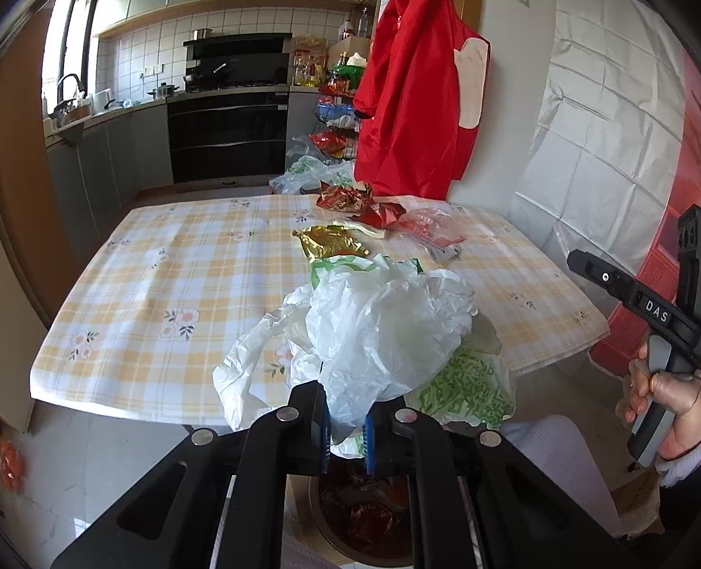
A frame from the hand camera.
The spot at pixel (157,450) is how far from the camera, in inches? 21.6
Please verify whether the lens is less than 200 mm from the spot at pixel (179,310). nope
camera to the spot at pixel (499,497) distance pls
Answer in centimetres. 4.2
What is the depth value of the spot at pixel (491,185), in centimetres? 83.0
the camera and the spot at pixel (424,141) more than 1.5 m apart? nope
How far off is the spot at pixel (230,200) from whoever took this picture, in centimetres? 66.8
